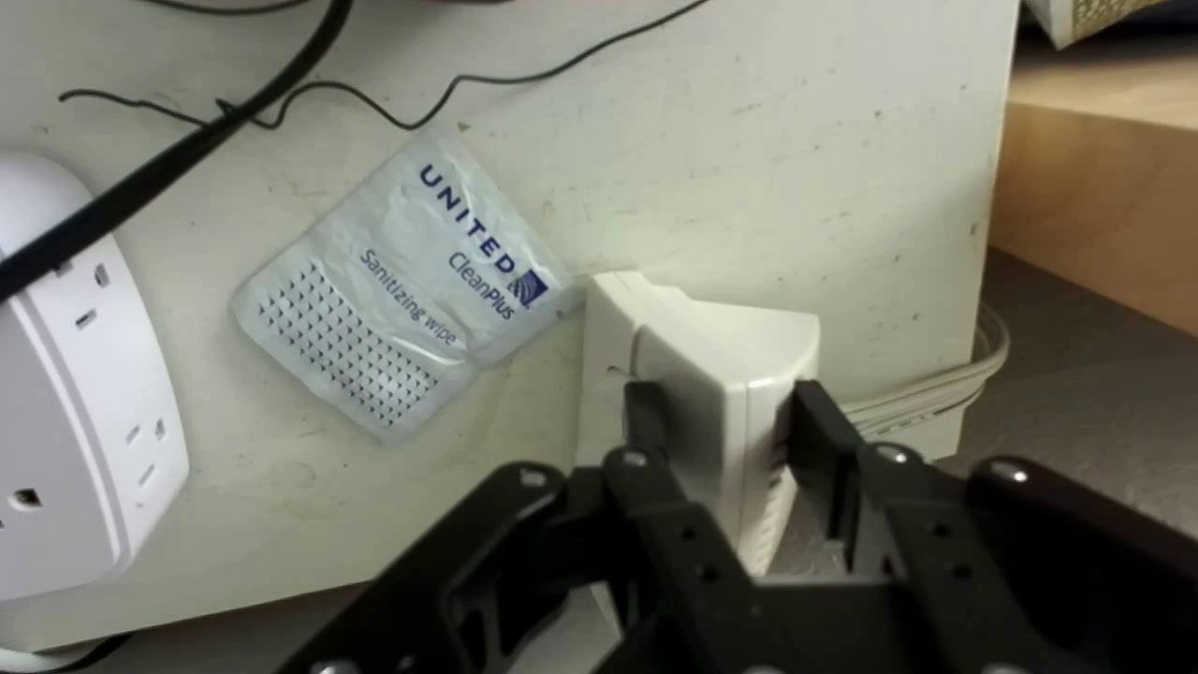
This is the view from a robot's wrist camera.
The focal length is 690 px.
Prompt: In this photo, with respect to the white power strip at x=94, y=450, does the sanitizing wipe packet appear left or right?
Response: right

Prompt: Is the gripper opening of 0.041 meters too narrow to fit around the sanitizing wipe packet? True or false?
Response: true

Prompt: In the frame, which way do you look from the sanitizing wipe packet to find the white power strip: down or up?
Response: down

